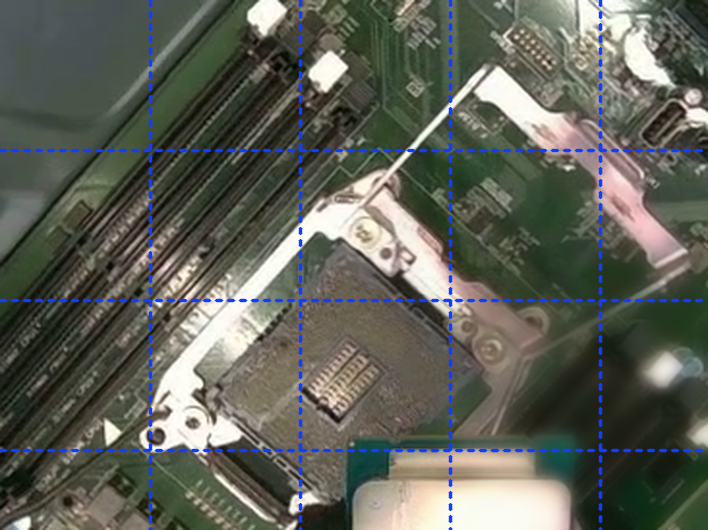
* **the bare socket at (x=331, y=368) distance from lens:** 22 centimeters
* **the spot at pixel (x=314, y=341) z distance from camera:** 21 centimeters
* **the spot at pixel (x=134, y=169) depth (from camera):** 21 centimeters
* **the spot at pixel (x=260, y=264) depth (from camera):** 21 centimeters
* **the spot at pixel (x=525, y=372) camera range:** 21 centimeters
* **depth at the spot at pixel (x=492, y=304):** 20 centimeters
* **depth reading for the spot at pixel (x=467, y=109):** 21 centimeters
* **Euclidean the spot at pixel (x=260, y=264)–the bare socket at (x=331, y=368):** 4 centimeters
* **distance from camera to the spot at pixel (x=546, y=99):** 21 centimeters
